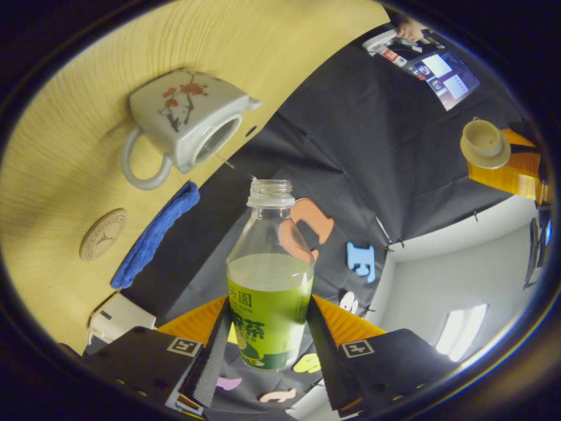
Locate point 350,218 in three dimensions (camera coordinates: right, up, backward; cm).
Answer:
(47.7, -6.3, -120.6)

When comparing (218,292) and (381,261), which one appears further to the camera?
(381,261)

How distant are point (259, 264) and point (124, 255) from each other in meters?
0.376

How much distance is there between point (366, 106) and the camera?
27.20 inches

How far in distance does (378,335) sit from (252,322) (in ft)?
0.265

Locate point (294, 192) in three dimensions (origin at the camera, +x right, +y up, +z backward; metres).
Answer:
(0.069, 0.104, -0.932)

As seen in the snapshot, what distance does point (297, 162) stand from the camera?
3.244 feet

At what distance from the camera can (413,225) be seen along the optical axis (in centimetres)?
131.2

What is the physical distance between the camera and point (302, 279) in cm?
10.9

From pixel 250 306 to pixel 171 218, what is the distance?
0.408 m

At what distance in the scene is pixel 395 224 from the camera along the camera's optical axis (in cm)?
138.6

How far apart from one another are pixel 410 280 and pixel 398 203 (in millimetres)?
1600

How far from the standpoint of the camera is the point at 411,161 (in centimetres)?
82.9

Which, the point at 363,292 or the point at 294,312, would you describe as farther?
the point at 363,292

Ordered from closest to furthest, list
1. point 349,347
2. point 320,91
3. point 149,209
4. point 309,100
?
point 349,347 < point 149,209 < point 320,91 < point 309,100

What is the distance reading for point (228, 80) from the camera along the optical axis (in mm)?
203

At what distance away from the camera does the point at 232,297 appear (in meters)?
0.112

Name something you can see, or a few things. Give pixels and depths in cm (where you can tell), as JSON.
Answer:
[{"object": "folded blue cloth", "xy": [155, 234], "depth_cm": 36.2}, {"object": "water bottle", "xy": [270, 275]}]
